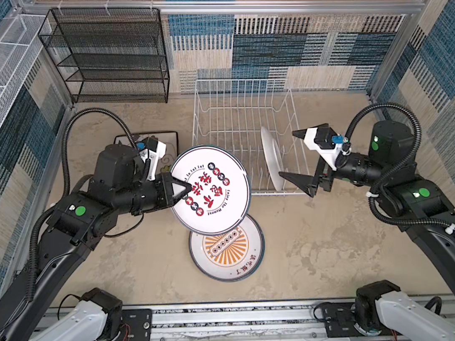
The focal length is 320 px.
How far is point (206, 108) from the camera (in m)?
1.165
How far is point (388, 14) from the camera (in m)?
1.018
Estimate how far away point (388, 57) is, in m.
1.108
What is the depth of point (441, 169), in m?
0.922
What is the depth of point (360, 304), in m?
0.669
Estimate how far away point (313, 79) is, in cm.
123.0
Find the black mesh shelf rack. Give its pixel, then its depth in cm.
(103, 55), 111.7 cm
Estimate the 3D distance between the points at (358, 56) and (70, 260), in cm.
110.4
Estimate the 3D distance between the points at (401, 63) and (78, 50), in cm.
111.9
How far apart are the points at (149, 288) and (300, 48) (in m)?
0.889
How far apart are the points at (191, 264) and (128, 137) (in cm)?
40.0
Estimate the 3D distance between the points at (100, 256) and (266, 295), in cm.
44.7
